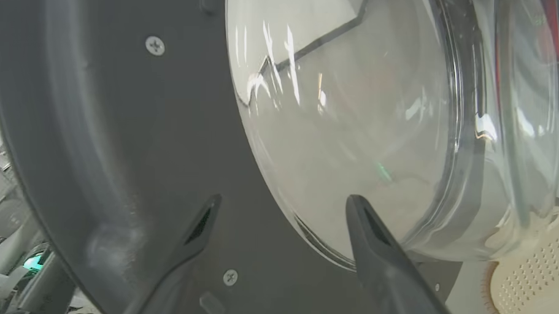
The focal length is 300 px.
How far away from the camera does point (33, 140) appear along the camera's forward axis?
0.10 m

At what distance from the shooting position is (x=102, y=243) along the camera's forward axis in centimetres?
11.0

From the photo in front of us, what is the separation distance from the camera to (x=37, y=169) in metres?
0.11

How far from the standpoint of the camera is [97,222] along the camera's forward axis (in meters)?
0.11

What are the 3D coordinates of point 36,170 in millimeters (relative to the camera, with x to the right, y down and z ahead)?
(-88, 5, 105)

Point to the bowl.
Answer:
(352, 106)

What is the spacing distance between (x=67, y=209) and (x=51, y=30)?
0.07 meters

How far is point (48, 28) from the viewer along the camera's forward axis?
0.10 m

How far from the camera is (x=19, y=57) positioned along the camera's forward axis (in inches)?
3.95

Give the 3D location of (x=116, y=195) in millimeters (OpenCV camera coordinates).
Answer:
(-62, 14, 112)

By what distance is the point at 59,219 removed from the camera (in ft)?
0.35

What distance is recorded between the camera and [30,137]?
10.5 centimetres
